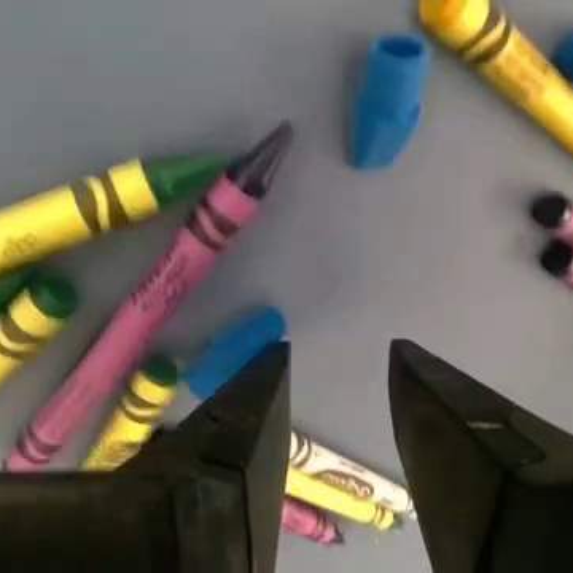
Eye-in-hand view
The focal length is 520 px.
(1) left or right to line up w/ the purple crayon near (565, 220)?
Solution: right
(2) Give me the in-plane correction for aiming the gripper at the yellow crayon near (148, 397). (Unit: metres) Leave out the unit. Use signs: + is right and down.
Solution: (-0.039, +0.003)
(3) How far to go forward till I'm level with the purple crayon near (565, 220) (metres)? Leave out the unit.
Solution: 0.021
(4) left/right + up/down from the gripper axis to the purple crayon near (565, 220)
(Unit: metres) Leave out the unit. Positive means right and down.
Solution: (+0.053, -0.027)
